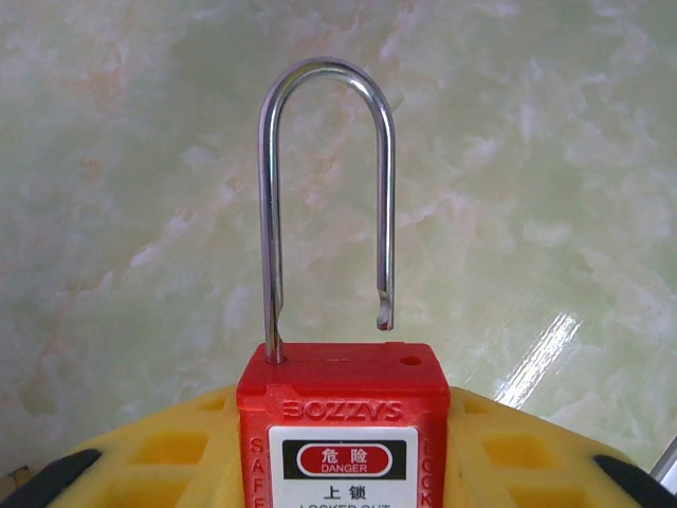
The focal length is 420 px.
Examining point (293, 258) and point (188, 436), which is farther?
point (293, 258)

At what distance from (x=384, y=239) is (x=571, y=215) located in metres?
0.175

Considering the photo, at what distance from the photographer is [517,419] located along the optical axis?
7.2 centimetres

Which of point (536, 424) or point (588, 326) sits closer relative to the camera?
point (536, 424)

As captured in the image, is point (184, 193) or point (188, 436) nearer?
point (188, 436)

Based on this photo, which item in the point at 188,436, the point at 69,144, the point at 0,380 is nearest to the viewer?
the point at 188,436

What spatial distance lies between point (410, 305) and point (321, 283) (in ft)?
0.154

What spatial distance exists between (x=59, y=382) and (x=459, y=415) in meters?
0.205

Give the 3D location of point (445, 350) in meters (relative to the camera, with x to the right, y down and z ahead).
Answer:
(0.054, 0.049, 0.208)

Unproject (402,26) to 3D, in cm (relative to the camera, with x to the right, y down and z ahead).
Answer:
(3.7, -13.2, 24.0)

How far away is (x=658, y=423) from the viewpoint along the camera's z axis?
204mm

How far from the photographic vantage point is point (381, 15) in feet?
0.791

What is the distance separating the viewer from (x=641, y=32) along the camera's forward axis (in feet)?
0.797

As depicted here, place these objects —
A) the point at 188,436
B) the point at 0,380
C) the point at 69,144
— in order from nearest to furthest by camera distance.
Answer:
the point at 188,436 < the point at 0,380 < the point at 69,144

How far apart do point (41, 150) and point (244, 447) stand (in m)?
0.226

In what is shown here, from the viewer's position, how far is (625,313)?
21.3 centimetres

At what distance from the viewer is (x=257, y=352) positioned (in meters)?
0.085

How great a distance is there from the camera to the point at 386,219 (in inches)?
3.56

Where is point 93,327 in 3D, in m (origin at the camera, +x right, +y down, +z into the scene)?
(-0.122, 0.037, 0.206)

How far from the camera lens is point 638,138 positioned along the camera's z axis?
0.231m

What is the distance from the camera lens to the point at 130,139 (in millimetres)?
224

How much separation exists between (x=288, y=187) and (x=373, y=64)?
8.8 cm

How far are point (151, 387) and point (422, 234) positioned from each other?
156mm
